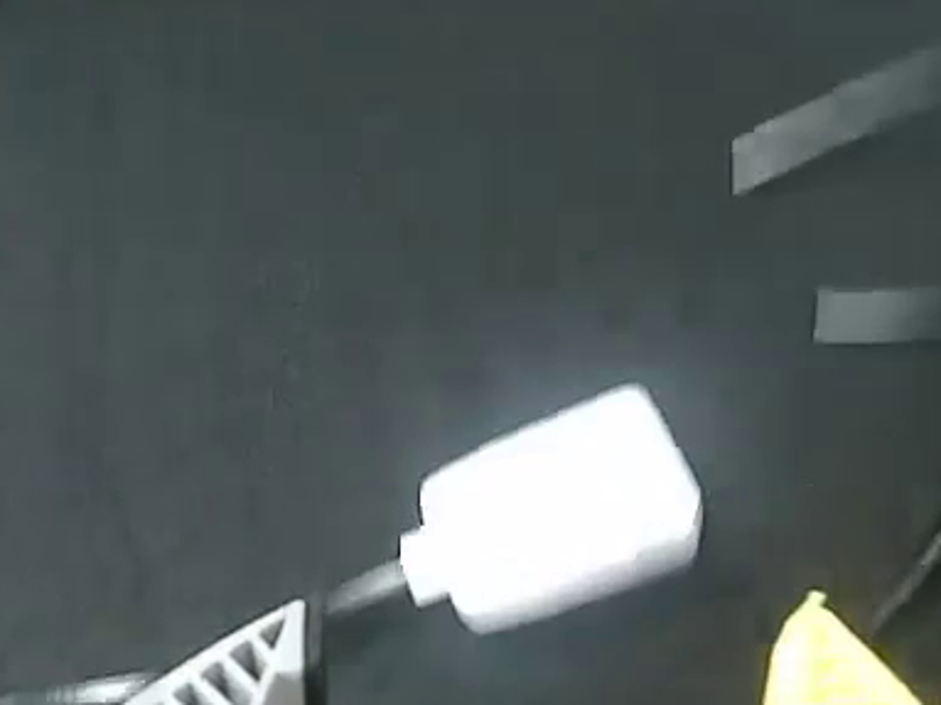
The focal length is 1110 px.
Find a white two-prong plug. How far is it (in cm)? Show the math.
Position in the image: (561, 509)
Edge pixels: (405, 580), (686, 462)
Size in the image = sqrt((686 - 405)^2 + (580 - 462)^2) = 305 px
Physical size: about 5.7 cm
Distance from the camera = focal length * physical size / size in the image = 1110 * 5.7 / 305 = 20.7 cm
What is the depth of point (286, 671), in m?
0.11
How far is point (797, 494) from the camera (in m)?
0.22
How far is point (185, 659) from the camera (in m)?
0.23
